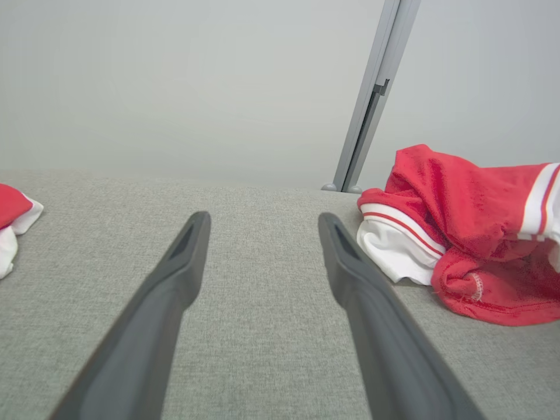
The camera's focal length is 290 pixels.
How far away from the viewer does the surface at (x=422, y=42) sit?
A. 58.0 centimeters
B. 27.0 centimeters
A. 58.0 centimeters
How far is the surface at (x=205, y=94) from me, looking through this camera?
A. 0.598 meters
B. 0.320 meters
A. 0.598 meters
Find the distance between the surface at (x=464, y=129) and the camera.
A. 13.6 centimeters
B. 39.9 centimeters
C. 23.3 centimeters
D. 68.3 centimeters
D. 68.3 centimeters
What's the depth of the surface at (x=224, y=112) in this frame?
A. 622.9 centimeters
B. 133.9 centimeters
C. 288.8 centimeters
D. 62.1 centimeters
D. 62.1 centimeters
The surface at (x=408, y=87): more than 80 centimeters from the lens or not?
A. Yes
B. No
B. No
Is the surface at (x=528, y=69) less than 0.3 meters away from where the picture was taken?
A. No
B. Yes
A. No
